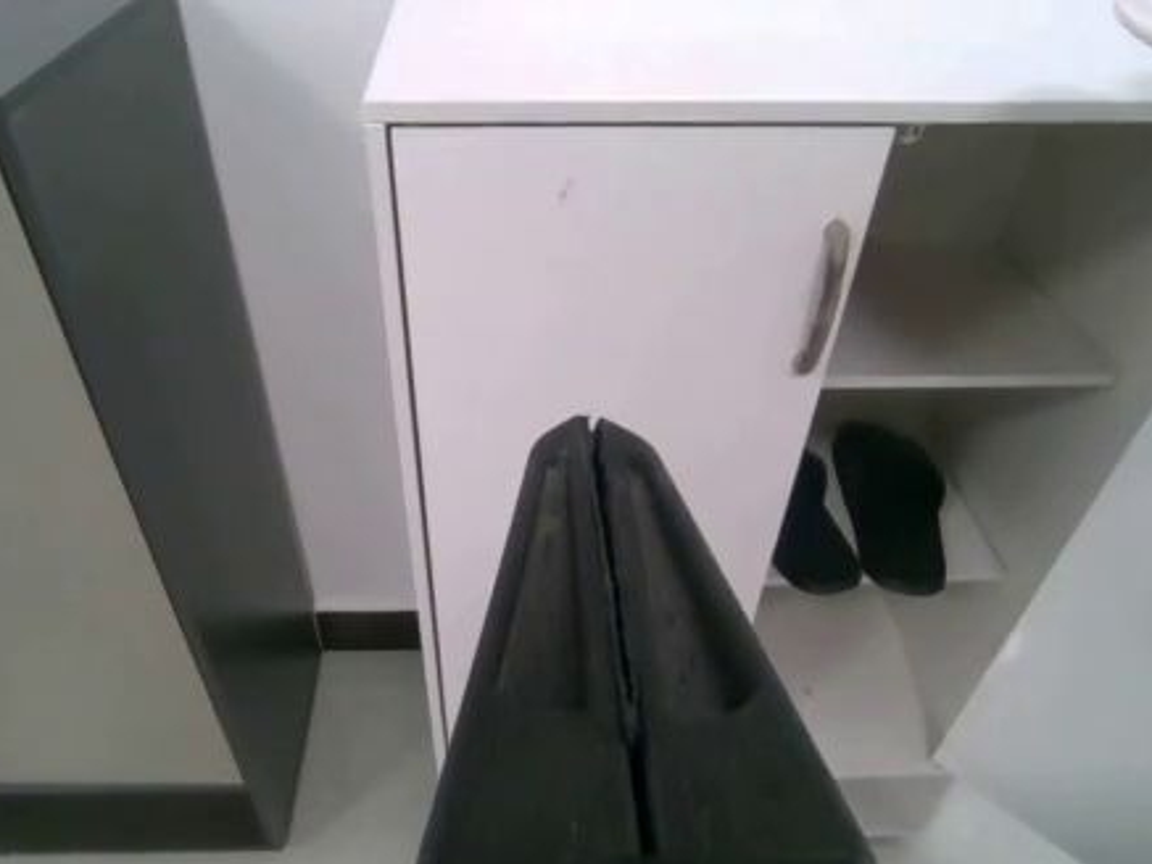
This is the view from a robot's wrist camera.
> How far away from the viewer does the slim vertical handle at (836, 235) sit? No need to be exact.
0.45 meters
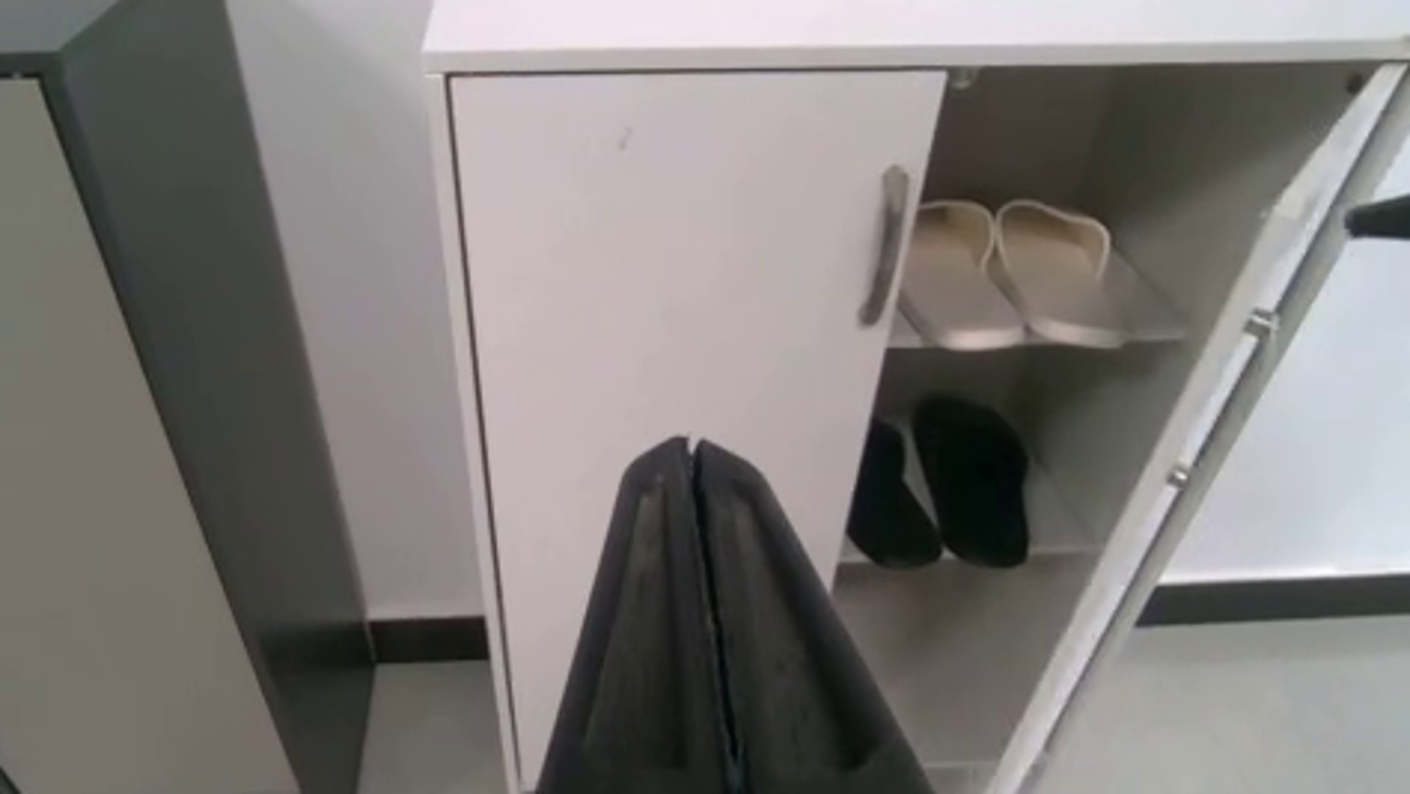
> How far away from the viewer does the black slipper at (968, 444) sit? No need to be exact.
0.88 meters
